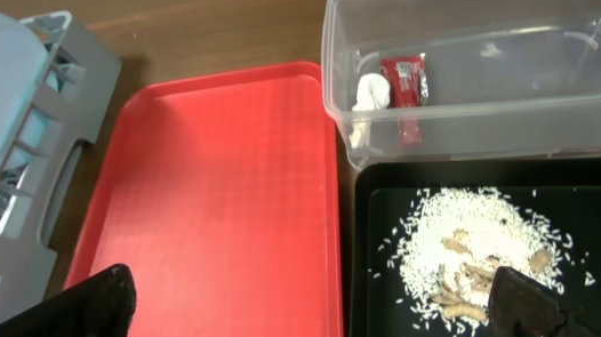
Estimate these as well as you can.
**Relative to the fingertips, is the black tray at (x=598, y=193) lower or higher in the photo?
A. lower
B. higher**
B

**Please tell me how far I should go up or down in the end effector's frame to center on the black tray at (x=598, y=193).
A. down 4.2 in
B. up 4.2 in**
A

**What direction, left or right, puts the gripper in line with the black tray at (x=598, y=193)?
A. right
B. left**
A

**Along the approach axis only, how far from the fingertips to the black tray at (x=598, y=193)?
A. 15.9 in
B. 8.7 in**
B

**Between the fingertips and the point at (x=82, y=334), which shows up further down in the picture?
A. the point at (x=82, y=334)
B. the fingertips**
A

